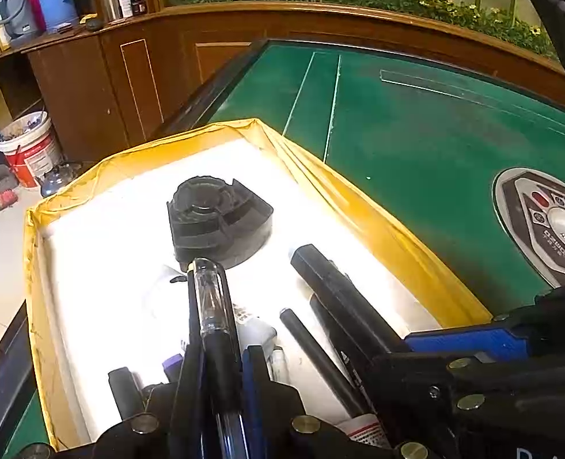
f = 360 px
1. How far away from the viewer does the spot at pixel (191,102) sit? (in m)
Approx. 0.399 meters.
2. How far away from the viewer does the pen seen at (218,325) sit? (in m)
Approx. 0.123 meters.
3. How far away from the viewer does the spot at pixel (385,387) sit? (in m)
Approx. 0.122 meters.
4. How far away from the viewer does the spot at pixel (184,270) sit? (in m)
Approx. 0.197 meters.
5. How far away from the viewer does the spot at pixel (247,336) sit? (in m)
Approx. 0.152 meters.
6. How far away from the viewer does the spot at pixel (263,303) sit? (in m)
Approx. 0.195 meters.
